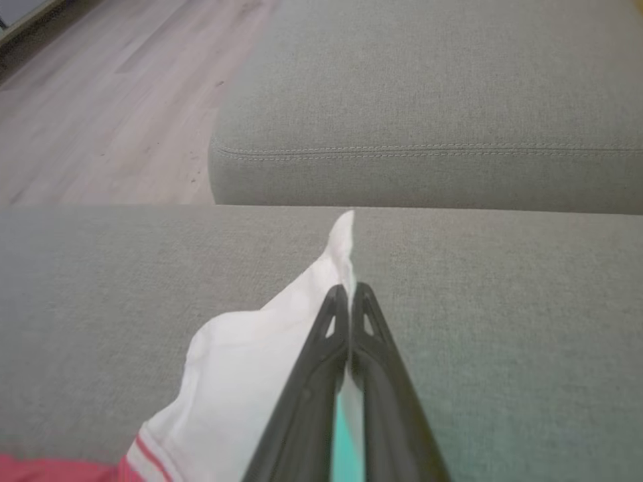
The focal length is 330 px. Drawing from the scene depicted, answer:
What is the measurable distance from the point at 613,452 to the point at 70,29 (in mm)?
2778

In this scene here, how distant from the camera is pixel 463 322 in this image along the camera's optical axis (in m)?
0.174

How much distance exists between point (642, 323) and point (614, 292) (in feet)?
0.069

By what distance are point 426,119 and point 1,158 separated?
5.157 ft

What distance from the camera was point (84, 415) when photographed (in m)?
0.180

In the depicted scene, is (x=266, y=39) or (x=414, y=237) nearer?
(x=414, y=237)

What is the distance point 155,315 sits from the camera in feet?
0.711

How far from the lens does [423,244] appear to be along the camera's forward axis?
22.1cm

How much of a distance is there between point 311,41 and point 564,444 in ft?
1.588

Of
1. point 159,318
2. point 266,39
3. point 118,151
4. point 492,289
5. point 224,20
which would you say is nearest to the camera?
point 492,289

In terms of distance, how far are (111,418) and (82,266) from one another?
139mm

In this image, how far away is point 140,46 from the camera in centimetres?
159.5

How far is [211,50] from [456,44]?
130.5 cm

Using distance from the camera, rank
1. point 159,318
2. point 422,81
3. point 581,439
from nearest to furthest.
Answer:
1. point 581,439
2. point 159,318
3. point 422,81

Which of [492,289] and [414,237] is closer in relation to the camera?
[492,289]

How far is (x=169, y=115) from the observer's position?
116.5cm

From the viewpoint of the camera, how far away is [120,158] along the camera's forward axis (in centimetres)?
106.9

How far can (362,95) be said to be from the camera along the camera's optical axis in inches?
14.26

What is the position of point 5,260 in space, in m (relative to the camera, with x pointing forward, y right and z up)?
(0.294, -0.274, -0.017)

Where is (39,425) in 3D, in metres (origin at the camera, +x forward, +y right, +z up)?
(0.182, -0.159, -0.103)

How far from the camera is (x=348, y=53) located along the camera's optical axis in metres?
0.405

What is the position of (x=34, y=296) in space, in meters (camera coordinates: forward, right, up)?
(0.253, -0.215, -0.042)

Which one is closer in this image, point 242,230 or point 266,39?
point 242,230
